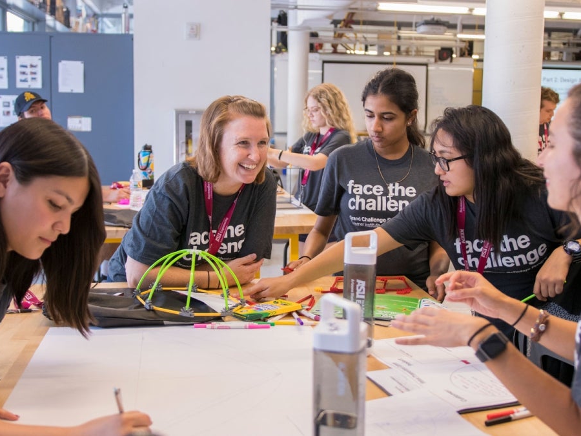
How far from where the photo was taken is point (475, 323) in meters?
1.21

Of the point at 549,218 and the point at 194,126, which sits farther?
the point at 194,126

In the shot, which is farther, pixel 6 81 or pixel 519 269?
pixel 6 81

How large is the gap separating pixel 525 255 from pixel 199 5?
4889 millimetres

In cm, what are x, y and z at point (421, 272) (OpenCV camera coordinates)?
(55, 23, 273)

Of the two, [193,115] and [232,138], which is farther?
[193,115]

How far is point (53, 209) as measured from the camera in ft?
4.49

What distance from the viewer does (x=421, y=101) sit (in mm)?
10687

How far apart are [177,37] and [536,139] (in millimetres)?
3857

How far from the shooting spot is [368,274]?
164 centimetres

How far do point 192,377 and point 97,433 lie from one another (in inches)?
16.9

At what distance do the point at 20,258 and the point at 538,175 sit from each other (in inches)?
63.1

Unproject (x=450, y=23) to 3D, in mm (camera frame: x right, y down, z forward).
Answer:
(2795, -3385, 11365)

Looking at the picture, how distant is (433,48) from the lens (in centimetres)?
1146

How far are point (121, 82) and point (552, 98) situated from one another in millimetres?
4250

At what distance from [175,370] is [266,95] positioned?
5.07 m

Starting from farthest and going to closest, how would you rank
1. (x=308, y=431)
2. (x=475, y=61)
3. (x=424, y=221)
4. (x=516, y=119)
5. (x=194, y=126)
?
(x=475, y=61) > (x=194, y=126) > (x=516, y=119) > (x=424, y=221) > (x=308, y=431)

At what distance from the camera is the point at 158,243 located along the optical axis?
226cm

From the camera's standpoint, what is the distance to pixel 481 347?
1.18 m

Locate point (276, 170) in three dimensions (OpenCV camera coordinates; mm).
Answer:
(-164, -567, 7800)

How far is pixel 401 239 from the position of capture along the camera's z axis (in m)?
2.36

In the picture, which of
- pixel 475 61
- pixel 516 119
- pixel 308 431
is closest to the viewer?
pixel 308 431

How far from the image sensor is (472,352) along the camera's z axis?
64.8 inches
